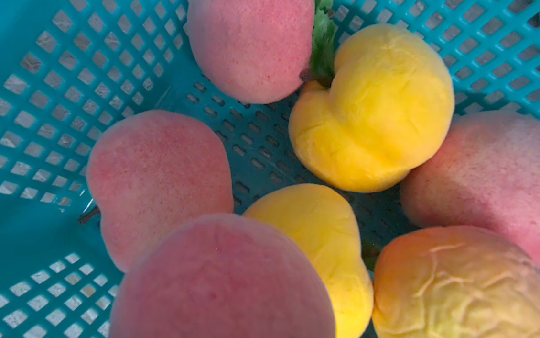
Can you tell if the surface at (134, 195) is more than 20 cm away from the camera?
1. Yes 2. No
2. No
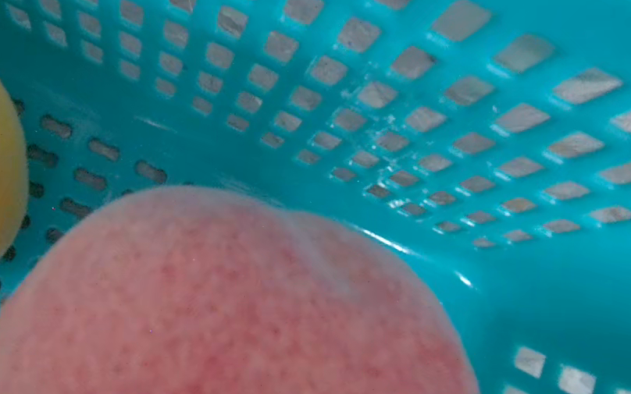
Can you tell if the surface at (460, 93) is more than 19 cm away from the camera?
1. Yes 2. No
2. No
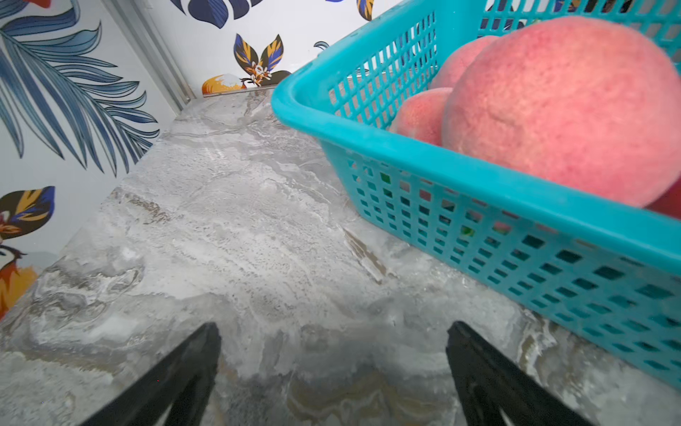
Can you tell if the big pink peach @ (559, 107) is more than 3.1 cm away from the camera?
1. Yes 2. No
1. Yes
